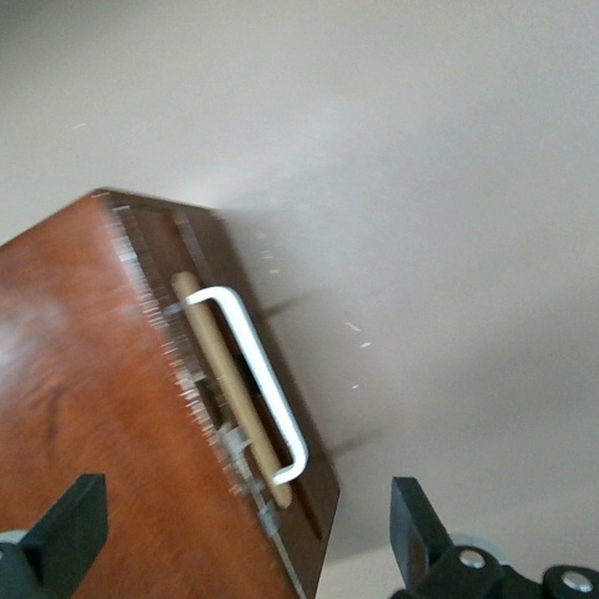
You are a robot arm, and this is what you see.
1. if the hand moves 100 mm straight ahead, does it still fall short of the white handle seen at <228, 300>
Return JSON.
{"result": true}
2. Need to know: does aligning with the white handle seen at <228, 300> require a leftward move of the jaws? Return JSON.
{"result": true}
